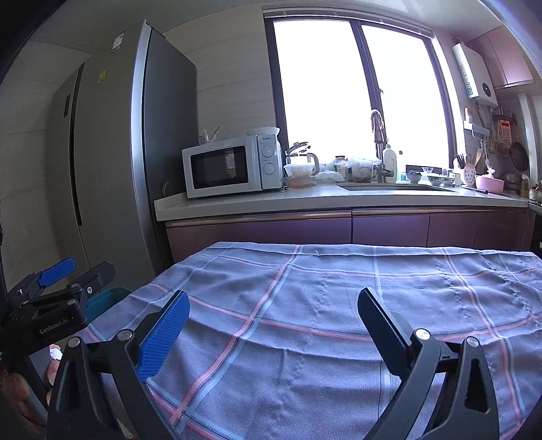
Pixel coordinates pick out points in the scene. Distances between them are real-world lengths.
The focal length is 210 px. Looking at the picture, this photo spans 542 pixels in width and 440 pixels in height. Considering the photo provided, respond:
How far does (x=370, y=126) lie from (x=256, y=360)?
1477 millimetres

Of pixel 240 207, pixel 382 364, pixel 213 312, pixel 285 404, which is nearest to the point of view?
pixel 285 404

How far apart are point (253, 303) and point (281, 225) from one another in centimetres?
44.9

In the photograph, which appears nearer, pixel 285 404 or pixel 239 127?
pixel 285 404

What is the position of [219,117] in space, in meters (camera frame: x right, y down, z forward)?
(-0.339, -0.741, 1.144)

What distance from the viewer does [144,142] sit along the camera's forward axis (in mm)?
669

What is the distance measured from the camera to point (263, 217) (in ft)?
2.357

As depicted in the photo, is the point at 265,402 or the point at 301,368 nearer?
the point at 265,402

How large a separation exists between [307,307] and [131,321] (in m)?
0.265

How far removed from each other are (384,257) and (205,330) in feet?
1.141

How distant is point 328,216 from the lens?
2.270 ft

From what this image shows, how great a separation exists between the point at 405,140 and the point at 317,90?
723 millimetres

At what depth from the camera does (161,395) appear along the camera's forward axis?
5.37 inches

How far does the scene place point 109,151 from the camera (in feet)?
1.975

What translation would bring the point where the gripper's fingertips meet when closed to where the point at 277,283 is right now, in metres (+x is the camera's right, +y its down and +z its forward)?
(0.008, 0.046, 0.210)

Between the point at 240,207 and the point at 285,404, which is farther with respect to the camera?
the point at 240,207

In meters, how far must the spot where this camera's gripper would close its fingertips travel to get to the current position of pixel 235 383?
0.119

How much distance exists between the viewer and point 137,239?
70.3 cm

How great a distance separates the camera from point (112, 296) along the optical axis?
0.430 metres

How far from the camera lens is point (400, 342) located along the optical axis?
0.063 metres

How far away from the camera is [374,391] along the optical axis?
0.132m

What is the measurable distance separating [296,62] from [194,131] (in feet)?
2.834

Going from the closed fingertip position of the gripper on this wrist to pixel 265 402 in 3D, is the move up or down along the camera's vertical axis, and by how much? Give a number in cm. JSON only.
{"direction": "down", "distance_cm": 11.2}

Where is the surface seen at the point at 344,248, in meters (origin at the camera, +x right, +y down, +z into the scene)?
(0.153, 0.031, 0.427)

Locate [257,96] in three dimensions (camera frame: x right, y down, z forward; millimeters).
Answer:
(-93, -856, 1089)

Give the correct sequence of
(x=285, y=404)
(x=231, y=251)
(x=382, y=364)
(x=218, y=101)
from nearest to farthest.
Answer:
(x=285, y=404) < (x=382, y=364) < (x=231, y=251) < (x=218, y=101)

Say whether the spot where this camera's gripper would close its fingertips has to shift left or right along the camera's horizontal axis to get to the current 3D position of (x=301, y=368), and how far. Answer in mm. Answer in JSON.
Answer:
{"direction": "right", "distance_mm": 28}
